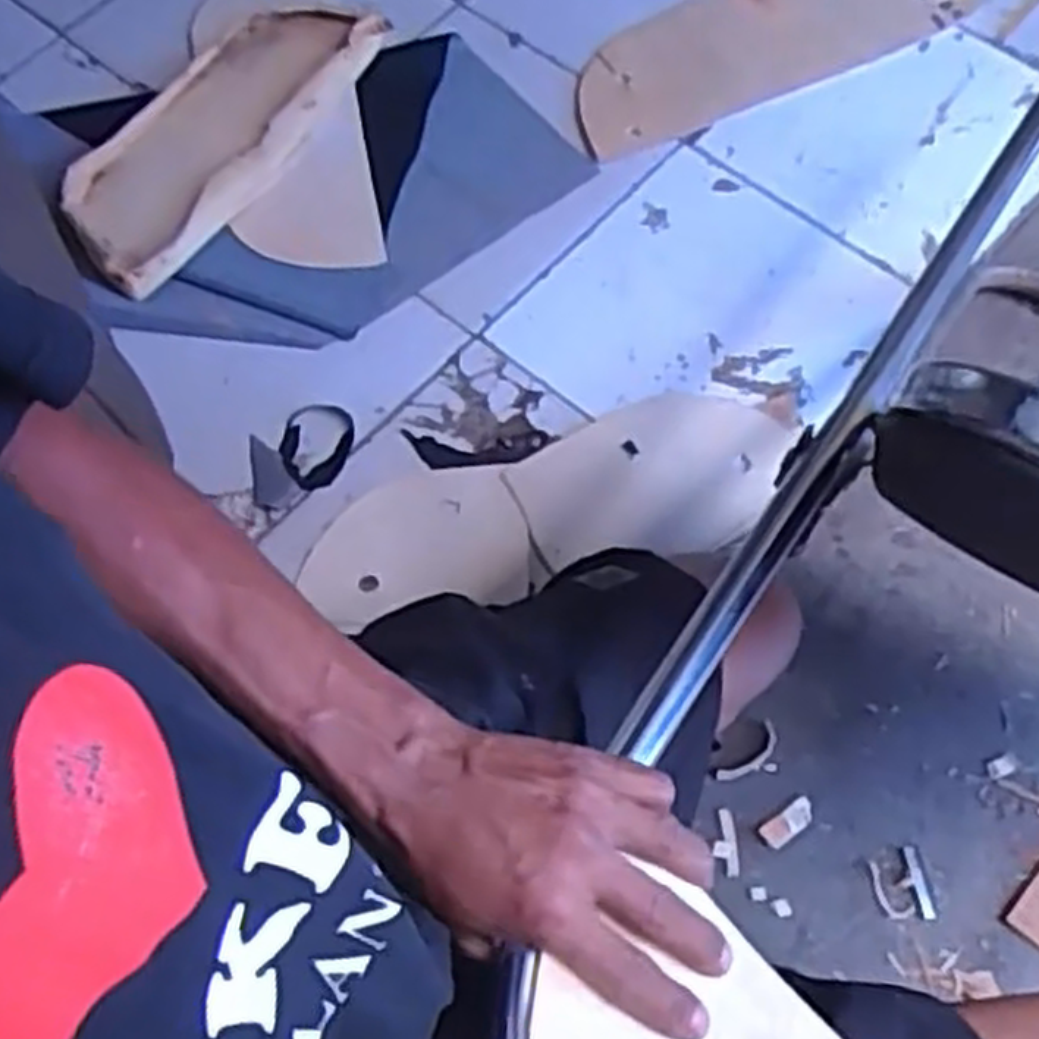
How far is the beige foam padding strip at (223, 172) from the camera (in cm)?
109.5
